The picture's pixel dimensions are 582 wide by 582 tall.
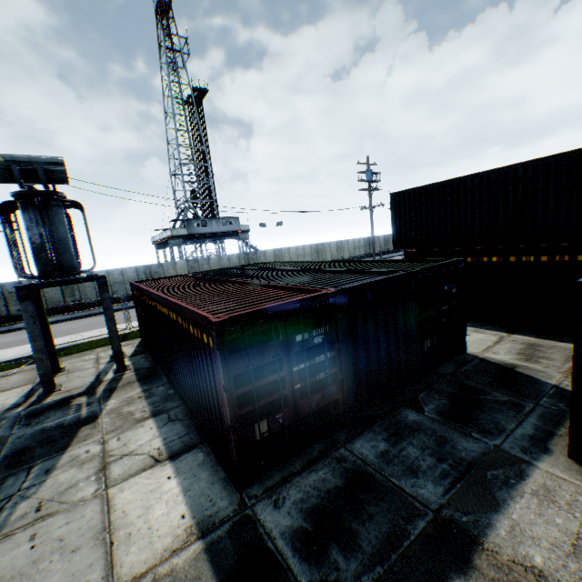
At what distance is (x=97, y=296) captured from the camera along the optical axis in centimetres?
2719

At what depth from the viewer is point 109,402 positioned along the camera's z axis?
866 cm

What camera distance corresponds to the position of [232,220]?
124 feet

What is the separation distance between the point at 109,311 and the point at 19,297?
97.6 inches

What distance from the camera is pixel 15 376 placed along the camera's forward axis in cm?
1177

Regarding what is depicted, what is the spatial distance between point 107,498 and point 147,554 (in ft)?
5.25

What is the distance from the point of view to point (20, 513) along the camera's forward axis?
504 cm

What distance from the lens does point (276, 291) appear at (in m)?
7.33

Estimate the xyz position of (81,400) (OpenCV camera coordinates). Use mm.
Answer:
(-6466, 3380, 8977)

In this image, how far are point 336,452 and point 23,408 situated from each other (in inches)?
380

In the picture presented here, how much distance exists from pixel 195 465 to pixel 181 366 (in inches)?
103

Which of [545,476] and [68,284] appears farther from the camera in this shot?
[68,284]

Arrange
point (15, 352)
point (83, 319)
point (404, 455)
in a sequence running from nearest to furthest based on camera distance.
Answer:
point (404, 455), point (15, 352), point (83, 319)

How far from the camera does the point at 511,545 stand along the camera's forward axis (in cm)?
369

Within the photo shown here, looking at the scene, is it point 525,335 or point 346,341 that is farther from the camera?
point 525,335

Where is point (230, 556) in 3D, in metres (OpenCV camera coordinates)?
(-0.82, 3.59, 3.94)

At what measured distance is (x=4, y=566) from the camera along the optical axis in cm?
416

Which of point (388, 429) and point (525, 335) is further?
point (525, 335)

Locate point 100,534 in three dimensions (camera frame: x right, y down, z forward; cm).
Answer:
(-293, 374, 448)

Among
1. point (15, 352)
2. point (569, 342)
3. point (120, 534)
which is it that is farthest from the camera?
point (15, 352)

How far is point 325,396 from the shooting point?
598 cm

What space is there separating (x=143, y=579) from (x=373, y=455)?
3.89 meters

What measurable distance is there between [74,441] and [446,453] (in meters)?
8.17
